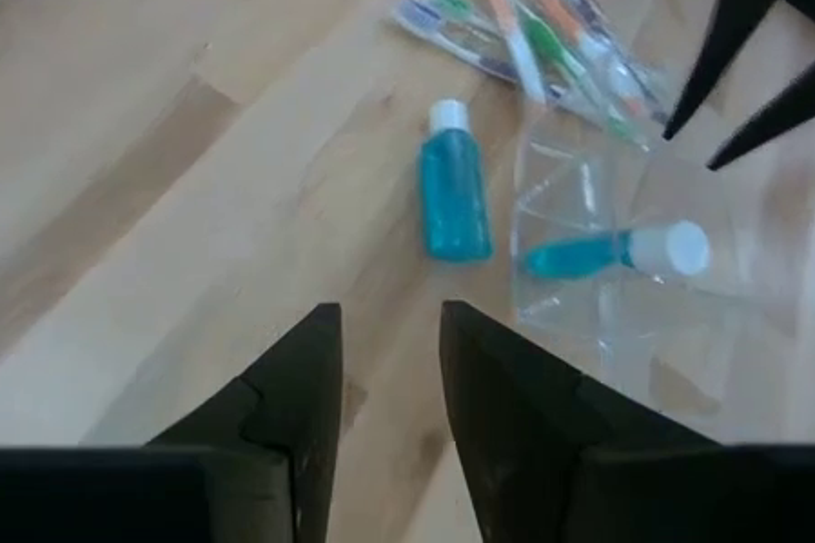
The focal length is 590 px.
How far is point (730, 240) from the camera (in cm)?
38.6
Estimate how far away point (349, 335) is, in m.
0.275
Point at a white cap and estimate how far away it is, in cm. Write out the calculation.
Pixel: (672, 246)
Opposite edges: (669, 226), (669, 275)
Size in pixels = 275 - 226 = 49 px
Physical size ≈ 2.0 cm
Distance = focal length × physical size / size in pixels = 590 × 2.0 / 49 = 24.1 cm
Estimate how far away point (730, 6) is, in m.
0.197
